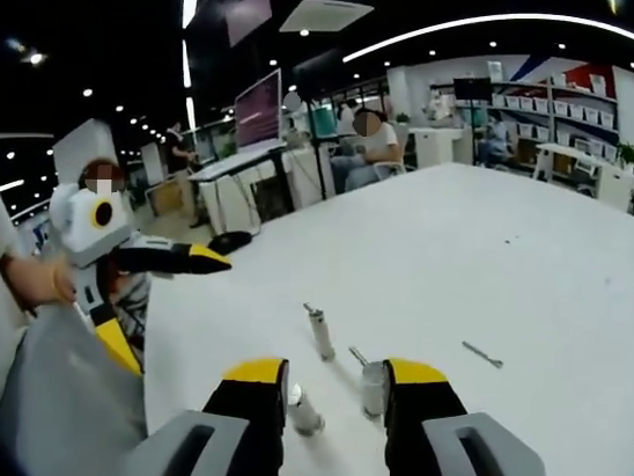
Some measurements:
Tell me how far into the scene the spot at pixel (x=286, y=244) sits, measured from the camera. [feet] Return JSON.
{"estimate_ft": 1.6}
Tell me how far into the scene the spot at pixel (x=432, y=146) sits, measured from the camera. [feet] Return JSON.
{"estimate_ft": 9.5}
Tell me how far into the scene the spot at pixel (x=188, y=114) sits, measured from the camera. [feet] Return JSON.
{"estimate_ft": 14.1}
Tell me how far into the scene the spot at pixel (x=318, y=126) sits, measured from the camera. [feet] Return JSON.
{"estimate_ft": 6.0}
